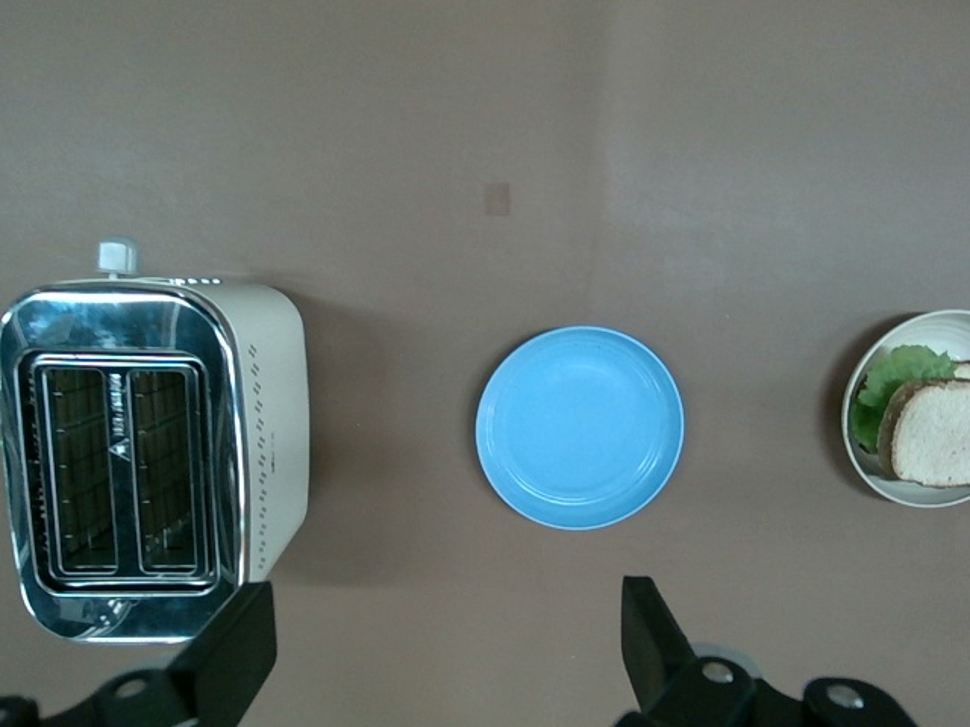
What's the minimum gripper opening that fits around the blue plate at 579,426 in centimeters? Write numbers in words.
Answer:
twenty centimetres
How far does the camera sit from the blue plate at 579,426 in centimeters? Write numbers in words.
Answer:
fifty-seven centimetres
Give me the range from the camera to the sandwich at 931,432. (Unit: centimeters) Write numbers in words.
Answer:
fifty-three centimetres
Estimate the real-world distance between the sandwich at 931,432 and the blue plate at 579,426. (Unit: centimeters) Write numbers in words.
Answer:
thirty-two centimetres
